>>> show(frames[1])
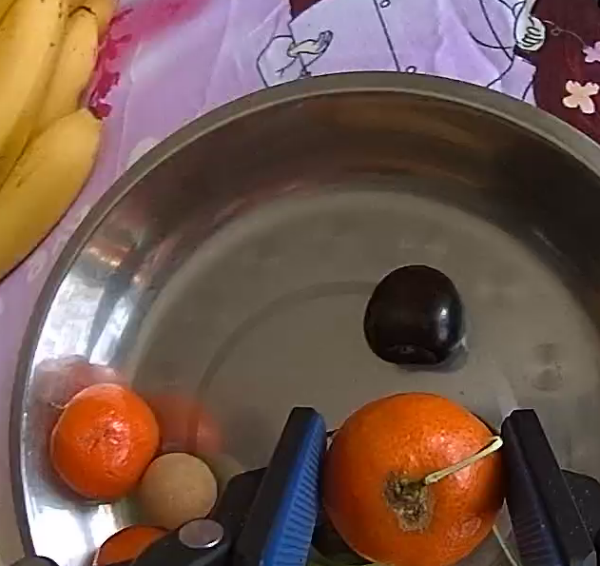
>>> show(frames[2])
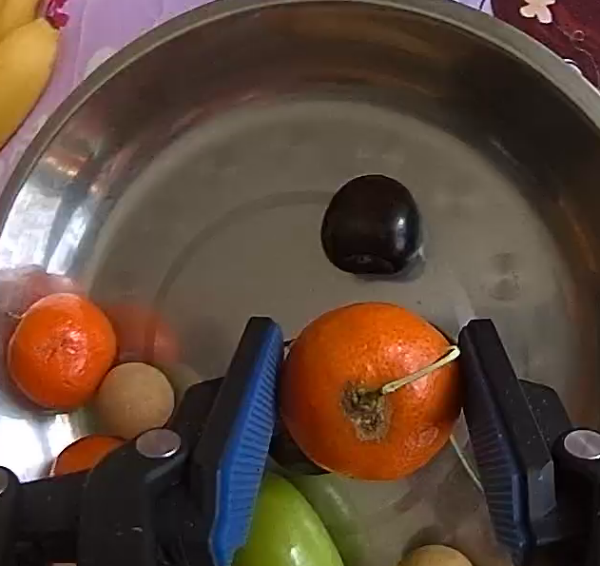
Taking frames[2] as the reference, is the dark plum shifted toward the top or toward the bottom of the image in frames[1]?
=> toward the bottom
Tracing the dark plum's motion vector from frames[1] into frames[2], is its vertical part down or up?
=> up
